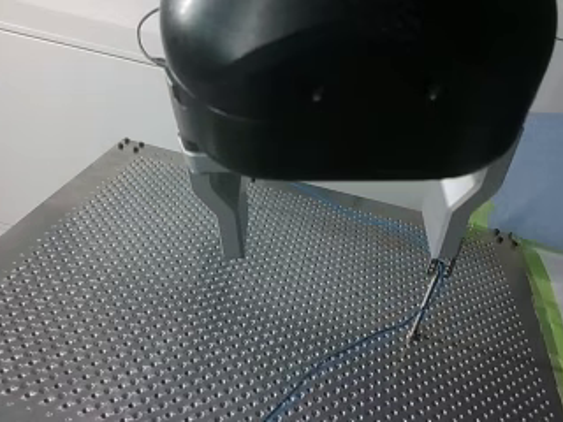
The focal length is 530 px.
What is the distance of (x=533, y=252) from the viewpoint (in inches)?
40.10

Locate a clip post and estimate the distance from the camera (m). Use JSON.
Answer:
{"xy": [423, 308], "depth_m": 0.709}

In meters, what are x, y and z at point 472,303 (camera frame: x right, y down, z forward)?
(0.299, 0.145, 0.828)

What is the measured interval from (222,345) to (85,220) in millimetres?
327

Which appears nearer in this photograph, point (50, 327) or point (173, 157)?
point (50, 327)

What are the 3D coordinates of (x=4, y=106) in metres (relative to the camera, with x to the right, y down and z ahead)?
(-0.836, -0.315, 1.656)

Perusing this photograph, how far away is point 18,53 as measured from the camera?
156.5 centimetres

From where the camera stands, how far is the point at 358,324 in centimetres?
73.3

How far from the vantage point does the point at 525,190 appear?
1.278m

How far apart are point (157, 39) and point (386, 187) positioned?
2.689ft

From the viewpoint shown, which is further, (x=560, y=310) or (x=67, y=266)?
(x=560, y=310)

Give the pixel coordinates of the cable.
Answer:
(317, 368)

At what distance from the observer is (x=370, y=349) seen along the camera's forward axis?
2.272 ft

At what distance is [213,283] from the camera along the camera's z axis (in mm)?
753

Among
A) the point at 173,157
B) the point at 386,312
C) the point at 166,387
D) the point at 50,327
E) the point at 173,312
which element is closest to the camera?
the point at 166,387

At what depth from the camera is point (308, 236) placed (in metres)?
0.914

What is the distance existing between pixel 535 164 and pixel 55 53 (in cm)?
132.7

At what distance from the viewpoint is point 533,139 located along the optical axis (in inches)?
53.45

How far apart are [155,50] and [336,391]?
1266mm
